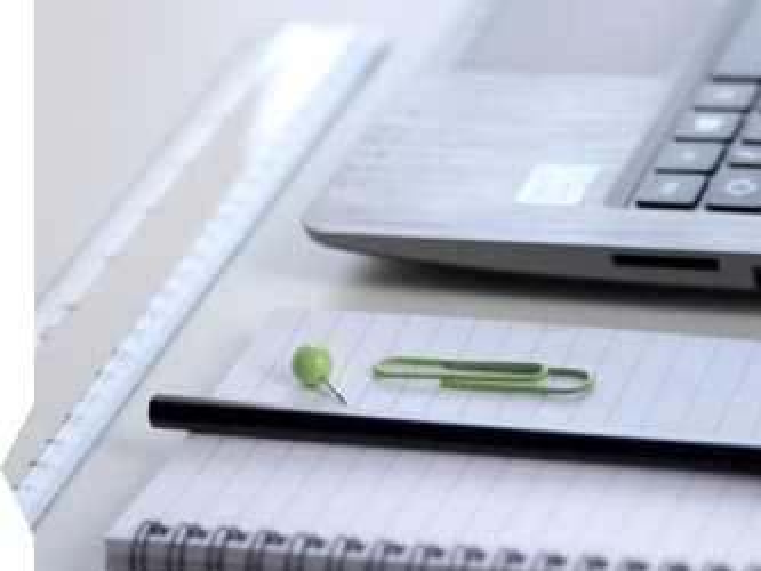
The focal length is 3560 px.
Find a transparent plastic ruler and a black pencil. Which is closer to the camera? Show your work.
Transparent plastic ruler: pixel (174, 238), depth: about 88.1 cm
Black pencil: pixel (519, 444), depth: about 76.4 cm
Compare the depths: 76.4 < 88.1
Closer: black pencil
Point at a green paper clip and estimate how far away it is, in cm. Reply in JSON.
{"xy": [485, 375], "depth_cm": 79.3}
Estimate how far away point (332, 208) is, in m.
0.855
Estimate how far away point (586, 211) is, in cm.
84.0
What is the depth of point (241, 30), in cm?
97.4
